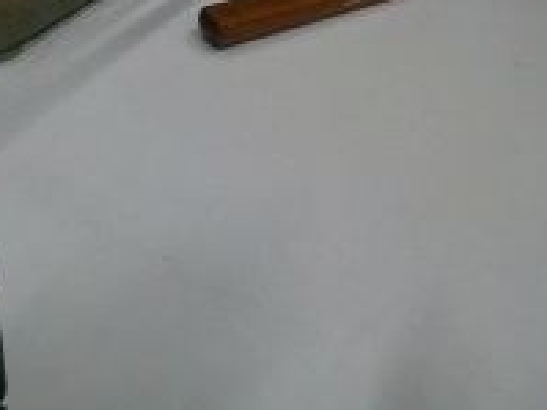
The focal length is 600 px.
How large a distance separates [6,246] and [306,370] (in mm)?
87

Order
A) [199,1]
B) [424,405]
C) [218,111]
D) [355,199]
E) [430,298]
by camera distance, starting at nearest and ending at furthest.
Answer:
[424,405]
[430,298]
[355,199]
[218,111]
[199,1]

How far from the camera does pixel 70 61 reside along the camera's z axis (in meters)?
0.21

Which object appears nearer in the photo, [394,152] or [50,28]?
[394,152]

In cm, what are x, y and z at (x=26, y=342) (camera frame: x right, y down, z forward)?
(-6.0, 3.3, 13.9)

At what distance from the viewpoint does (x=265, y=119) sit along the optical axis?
20.5cm

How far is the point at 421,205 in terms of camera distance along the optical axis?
187 mm

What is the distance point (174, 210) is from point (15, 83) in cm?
8.0

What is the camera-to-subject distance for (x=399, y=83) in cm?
22.8

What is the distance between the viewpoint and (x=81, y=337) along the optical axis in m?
0.14

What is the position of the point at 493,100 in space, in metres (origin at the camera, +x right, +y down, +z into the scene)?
(0.081, -0.038, 0.228)

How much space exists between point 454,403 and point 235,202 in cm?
8.1

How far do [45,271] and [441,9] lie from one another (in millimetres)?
202

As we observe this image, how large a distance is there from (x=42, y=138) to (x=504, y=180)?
149mm

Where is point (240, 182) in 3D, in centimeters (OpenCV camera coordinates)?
(-1.0, -0.7, 18.4)

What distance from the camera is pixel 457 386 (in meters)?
0.15

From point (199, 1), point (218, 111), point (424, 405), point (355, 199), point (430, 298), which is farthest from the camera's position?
point (199, 1)

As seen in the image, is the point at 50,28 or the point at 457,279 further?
the point at 50,28

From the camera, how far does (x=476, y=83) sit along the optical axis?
0.23 meters

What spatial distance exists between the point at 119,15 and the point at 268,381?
0.16 m

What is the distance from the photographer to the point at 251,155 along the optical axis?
19.3 cm

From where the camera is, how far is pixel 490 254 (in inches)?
6.96
